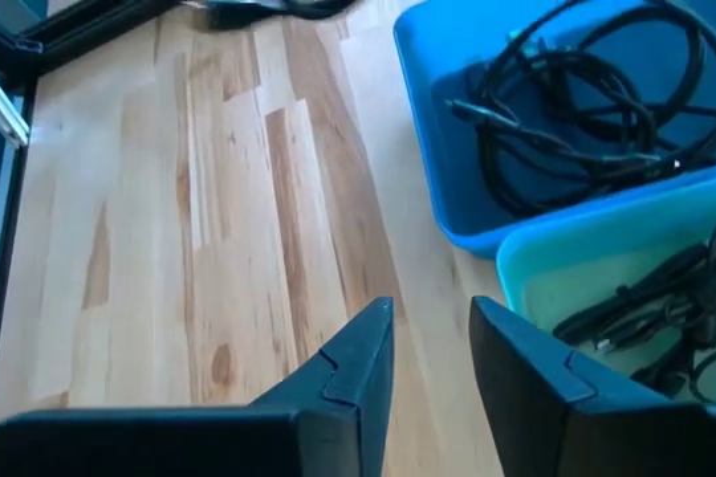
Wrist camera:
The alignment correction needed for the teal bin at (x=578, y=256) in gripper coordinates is 103 mm right and 49 mm down.
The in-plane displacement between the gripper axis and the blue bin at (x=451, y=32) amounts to 33 mm right and 91 mm up.
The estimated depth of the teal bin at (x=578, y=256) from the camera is 270 mm.
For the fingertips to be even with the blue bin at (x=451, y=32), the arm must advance 291 mm.
